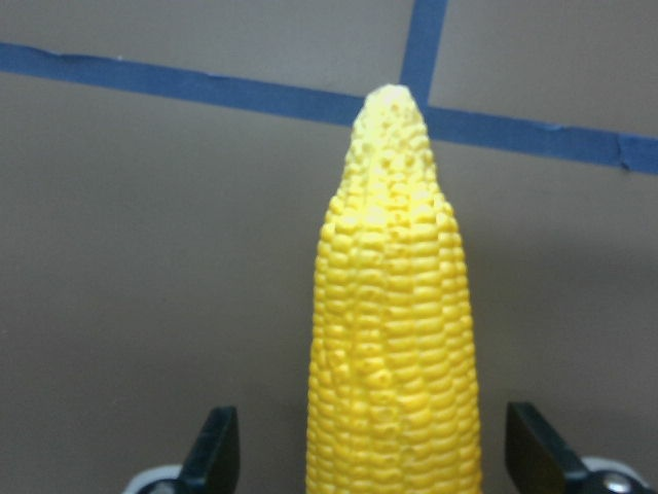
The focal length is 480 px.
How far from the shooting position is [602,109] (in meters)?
0.14

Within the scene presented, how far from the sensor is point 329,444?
0.382 ft

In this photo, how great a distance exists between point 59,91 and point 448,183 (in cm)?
13.8

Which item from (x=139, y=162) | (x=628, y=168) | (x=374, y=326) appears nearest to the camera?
(x=374, y=326)

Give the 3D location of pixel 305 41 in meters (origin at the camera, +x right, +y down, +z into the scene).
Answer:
(-0.009, -0.065, 0.150)

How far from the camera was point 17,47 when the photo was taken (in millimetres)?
167

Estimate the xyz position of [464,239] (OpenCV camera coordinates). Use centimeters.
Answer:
(4.1, -0.2, 14.9)

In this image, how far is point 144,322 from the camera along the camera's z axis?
173 mm

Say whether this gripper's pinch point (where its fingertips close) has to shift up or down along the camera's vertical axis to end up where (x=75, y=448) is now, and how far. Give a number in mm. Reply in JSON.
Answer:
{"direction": "down", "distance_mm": 21}

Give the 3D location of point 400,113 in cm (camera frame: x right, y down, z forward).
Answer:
(1.6, -3.3, 11.7)

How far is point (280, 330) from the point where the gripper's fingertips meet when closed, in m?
0.04

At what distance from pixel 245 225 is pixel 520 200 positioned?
0.09 meters

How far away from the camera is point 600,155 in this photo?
0.14 metres

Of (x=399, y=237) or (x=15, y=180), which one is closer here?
(x=399, y=237)

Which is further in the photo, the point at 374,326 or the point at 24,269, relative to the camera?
the point at 24,269

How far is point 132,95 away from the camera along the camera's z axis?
0.16 meters

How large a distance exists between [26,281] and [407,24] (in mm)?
164

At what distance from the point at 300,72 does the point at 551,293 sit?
0.345 ft

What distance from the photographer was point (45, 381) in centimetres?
18.4

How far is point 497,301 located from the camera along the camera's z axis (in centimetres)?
15.0

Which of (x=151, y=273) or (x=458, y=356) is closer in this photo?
(x=458, y=356)

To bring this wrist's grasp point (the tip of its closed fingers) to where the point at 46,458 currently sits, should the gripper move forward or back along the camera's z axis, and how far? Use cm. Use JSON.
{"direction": "forward", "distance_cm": 2.8}

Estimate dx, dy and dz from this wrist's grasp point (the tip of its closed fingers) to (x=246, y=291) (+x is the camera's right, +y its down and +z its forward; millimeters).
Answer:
(-42, -43, 5)

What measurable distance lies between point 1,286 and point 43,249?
0.081ft

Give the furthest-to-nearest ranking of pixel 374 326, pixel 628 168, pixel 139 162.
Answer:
pixel 139 162
pixel 628 168
pixel 374 326

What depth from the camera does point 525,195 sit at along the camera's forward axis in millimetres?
145
